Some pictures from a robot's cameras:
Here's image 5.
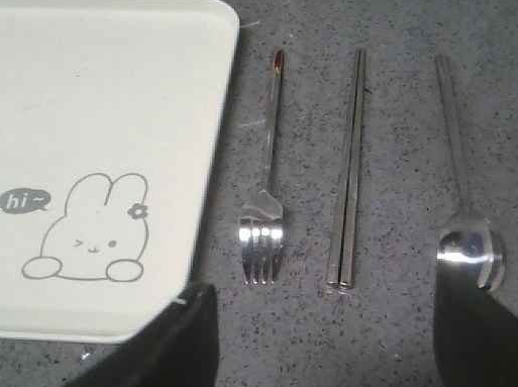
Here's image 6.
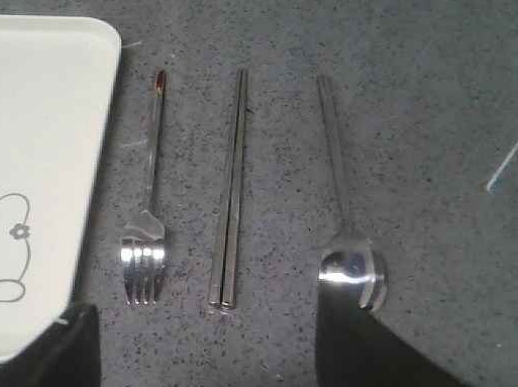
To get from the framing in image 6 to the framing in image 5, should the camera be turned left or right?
left

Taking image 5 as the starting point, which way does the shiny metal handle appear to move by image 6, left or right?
left

